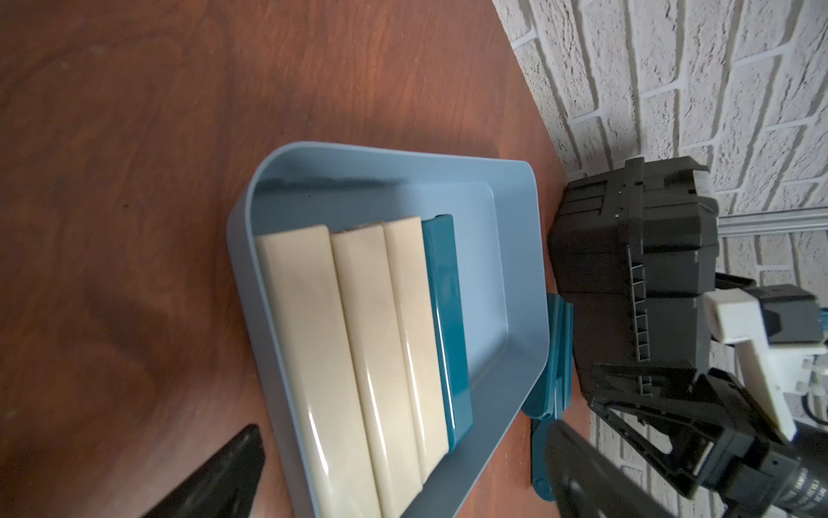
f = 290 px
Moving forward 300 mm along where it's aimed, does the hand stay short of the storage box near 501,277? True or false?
False
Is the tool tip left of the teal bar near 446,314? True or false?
True
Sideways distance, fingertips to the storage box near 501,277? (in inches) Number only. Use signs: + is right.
+4
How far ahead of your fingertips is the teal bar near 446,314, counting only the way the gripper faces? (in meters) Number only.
0.08
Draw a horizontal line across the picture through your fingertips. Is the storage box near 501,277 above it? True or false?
True
